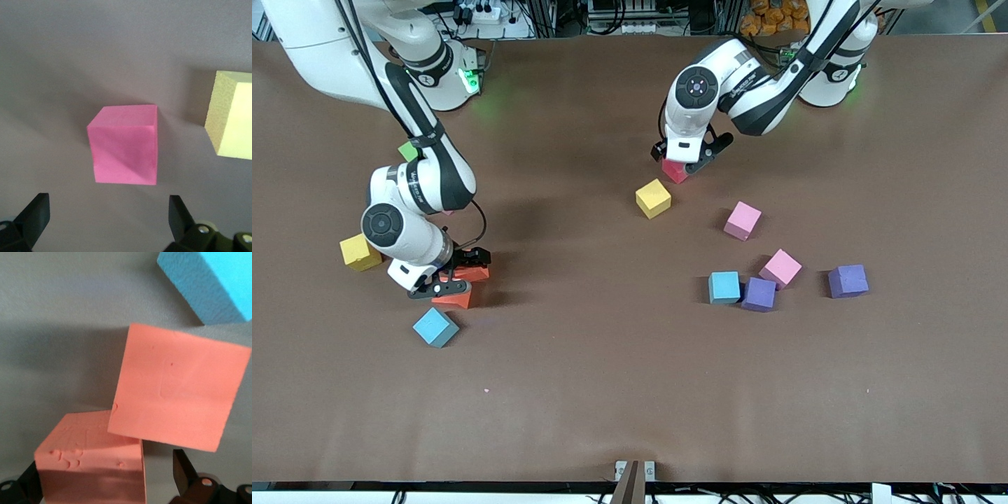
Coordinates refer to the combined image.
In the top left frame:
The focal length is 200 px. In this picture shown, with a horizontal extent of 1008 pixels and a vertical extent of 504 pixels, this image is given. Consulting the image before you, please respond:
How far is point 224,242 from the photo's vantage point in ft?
0.333

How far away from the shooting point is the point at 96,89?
222 mm

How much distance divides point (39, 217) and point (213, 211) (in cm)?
21.4

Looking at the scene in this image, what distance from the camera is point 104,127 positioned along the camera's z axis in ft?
0.566

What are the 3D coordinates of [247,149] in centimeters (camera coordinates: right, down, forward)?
(9.4, 1.9, 15.8)

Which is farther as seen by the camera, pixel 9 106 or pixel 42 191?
pixel 42 191

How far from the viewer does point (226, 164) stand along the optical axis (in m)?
0.228

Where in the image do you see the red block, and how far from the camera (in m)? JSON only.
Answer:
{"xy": [124, 145], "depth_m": 0.175}

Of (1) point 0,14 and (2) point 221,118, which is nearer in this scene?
(2) point 221,118

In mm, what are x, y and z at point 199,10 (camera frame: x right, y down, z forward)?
(64, -101, 178)

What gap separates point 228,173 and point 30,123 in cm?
24.6

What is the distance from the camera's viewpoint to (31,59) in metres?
0.223

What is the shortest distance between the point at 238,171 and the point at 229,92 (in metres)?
0.116

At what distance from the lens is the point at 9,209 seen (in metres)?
0.327

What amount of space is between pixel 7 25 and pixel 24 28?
2.0 cm

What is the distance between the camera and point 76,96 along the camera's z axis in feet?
0.753

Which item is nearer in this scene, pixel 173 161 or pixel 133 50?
pixel 133 50

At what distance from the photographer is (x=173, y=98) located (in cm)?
21.2
